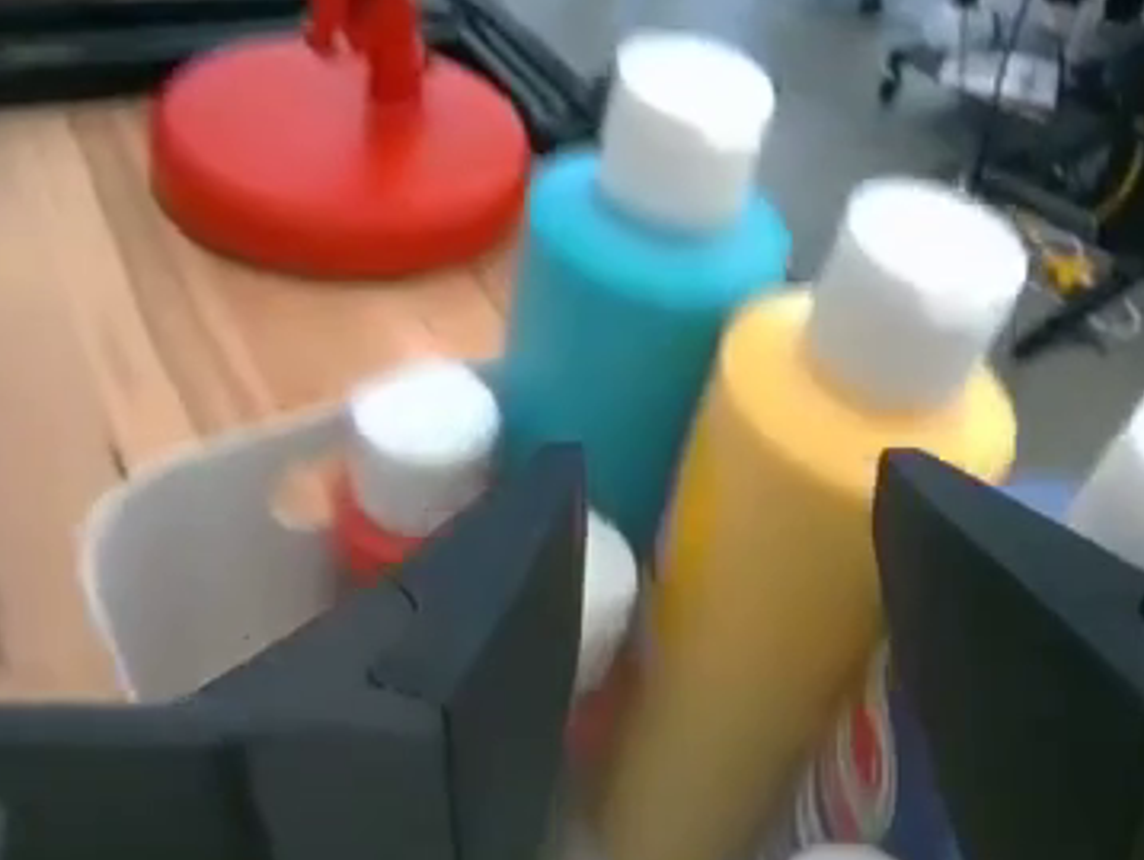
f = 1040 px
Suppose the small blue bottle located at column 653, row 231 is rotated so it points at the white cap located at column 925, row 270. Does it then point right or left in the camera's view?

right

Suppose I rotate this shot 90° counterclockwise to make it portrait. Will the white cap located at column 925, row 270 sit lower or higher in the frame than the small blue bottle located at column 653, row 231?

higher

